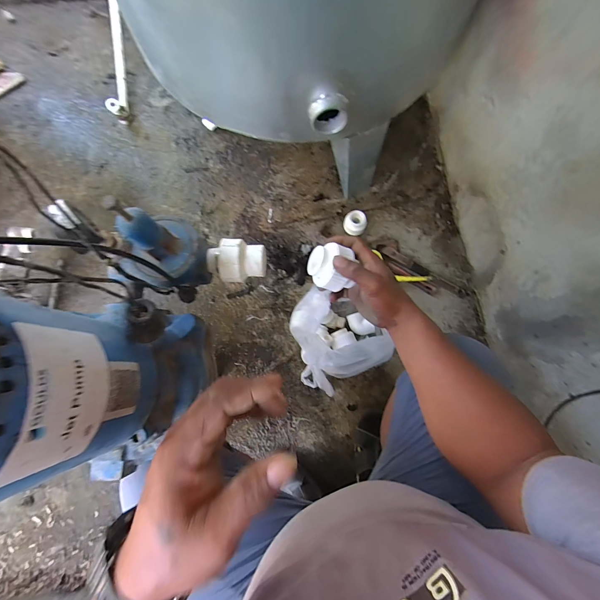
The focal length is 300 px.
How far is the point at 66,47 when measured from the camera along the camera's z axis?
93.6cm

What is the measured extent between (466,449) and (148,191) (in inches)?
36.58

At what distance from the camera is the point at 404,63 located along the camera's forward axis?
54.7 cm

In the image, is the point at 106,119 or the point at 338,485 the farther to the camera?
the point at 106,119

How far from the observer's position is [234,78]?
1.878 ft

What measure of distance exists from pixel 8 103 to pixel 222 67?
2.691 ft

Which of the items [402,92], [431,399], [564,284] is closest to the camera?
[431,399]

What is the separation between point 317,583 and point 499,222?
0.74 m

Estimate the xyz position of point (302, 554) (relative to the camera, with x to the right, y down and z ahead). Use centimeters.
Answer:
(0.2, 23.7, 28.1)

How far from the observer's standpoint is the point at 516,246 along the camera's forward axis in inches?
25.24

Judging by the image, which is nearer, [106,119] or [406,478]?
[406,478]

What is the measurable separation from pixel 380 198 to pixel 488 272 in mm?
343

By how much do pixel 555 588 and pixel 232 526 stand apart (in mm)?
202

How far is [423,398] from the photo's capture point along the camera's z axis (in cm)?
38.9

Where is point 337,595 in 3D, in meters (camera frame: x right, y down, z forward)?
(0.029, 0.227, 0.231)

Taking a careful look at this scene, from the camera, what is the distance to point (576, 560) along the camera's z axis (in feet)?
0.66

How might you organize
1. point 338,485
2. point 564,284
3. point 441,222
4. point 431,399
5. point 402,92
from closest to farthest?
point 431,399, point 564,284, point 402,92, point 338,485, point 441,222

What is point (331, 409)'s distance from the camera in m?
0.77

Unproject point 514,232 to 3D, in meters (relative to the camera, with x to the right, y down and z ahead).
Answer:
(0.456, -0.145, 0.643)

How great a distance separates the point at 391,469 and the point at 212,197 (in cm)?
78.5

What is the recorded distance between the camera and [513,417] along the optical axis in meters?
0.33

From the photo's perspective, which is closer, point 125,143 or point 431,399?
point 431,399

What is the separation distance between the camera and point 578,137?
47.9 cm
